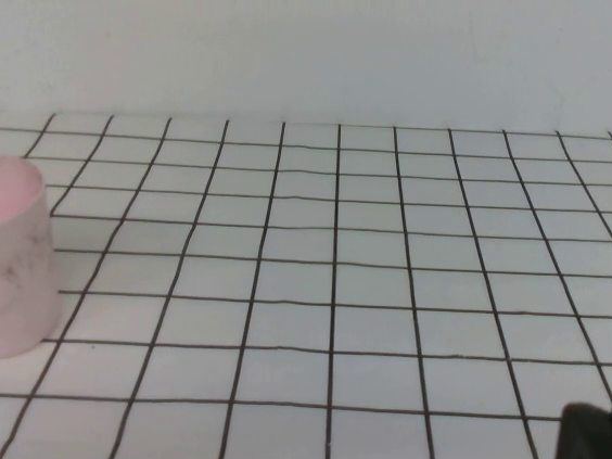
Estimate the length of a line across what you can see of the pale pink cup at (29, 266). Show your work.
True size ≈ 9.3 cm
Opposite edges: (29, 164), (29, 348)
Size in the image = 348 − 164 = 184 px
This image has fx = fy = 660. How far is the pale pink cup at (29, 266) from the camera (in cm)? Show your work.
Distance from the camera = focal length × true size ÷ size in the image = 660 × 9.3 ÷ 184 = 33.4 cm
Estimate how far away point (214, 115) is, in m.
0.56
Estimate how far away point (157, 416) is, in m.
0.32
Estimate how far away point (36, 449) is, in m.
0.30
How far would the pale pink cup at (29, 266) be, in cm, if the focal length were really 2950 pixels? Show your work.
Distance from the camera = focal length × true size ÷ size in the image = 2950 × 9.3 ÷ 184 = 149.1 cm
